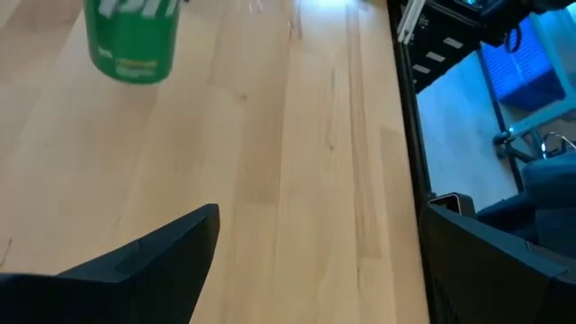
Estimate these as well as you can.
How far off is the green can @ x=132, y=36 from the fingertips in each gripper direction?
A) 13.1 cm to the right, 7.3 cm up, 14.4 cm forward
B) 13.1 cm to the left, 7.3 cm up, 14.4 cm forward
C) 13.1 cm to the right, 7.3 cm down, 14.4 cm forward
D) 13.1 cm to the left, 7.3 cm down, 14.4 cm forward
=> B) 13.1 cm to the left, 7.3 cm up, 14.4 cm forward
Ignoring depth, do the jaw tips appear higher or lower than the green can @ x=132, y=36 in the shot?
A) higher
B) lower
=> B) lower
